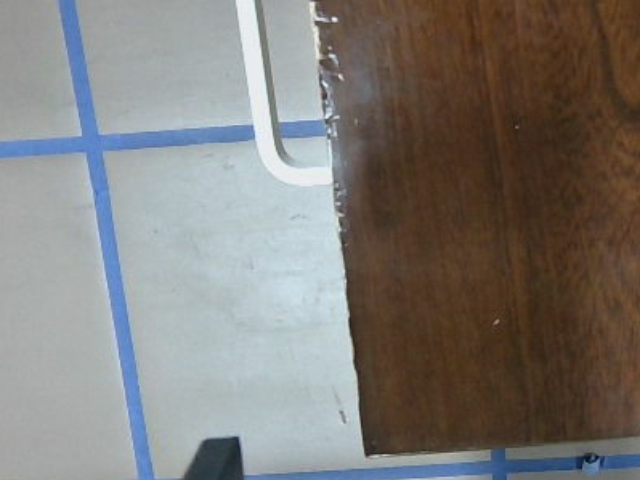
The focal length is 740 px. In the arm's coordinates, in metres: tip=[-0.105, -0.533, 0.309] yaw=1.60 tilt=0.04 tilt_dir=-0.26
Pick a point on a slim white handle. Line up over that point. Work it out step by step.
Slim white handle: at (276, 159)
Spot straight below the gripper: (448, 305)
Gap right in the picture ≈ -0.068 m
Gap up in the picture ≈ 0.045 m
Picture right, in the arm's axes = (cos(yaw), sin(yaw)) = (cos(1.60), sin(1.60)) = (-0.029, 1.000)
Picture up, in the arm's axes = (-sin(yaw), cos(yaw)) = (-1.000, -0.029)
Move = gap right × picture right + gap up × picture up = -0.068 × (-0.029, 1.000) + 0.045 × (-1.000, -0.029) = (-0.043, -0.069) m
New position = tip + move = (-0.105, -0.533) + (-0.043, -0.069) = (-0.148, -0.602) m
Length of the move = √((-0.043)² + (-0.069)²) = 0.081 m
Lined up to begin with (within 0.02 m)? 0.081 ≥ 0.02, so no
